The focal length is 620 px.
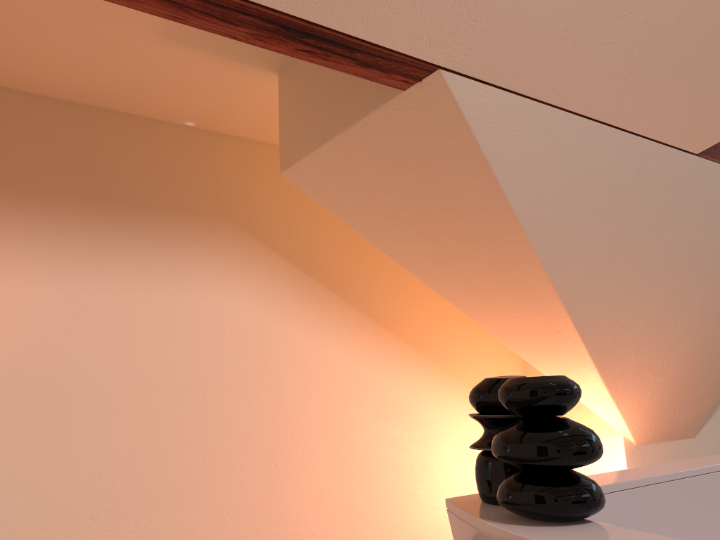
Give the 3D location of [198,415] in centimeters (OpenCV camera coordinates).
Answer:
(-60, 45, 232)

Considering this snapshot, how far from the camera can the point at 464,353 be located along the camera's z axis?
10.2 ft

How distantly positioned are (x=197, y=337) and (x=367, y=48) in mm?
1390

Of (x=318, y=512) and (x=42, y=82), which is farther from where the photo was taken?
(x=318, y=512)

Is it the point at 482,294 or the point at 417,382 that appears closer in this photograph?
the point at 482,294

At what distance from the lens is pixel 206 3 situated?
3.82 ft

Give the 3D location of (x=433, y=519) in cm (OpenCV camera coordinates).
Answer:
(34, 103, 286)

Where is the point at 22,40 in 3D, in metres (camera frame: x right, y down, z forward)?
(-1.02, -0.77, 1.89)

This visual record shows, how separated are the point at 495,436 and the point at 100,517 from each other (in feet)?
5.48

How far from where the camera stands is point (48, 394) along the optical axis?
6.73ft

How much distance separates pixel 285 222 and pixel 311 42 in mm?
1400

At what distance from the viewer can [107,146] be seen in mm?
2308

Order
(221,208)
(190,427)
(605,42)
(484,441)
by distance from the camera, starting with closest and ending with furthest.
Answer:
(484,441) → (605,42) → (190,427) → (221,208)

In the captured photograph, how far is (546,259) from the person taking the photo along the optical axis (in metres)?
1.90

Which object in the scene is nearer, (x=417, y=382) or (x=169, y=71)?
(x=169, y=71)

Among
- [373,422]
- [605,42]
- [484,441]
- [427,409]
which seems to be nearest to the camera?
[484,441]

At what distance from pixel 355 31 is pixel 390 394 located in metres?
1.84

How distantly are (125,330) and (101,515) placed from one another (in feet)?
2.05

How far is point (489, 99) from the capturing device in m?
1.52

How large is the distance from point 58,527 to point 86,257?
2.96 feet

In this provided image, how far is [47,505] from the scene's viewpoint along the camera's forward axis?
201 cm

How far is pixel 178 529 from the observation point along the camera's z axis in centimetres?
223

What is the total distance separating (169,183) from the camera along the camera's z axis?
241 centimetres
